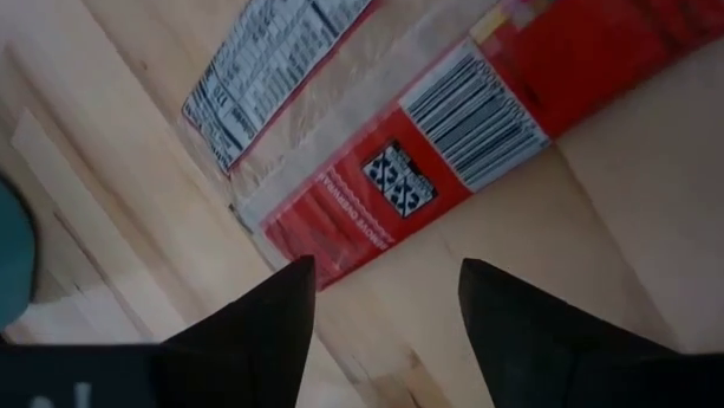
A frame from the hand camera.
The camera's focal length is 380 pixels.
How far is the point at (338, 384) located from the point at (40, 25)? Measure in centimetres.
24.4 centimeters
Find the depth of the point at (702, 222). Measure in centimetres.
11.2 centimeters
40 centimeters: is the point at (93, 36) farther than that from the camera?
no
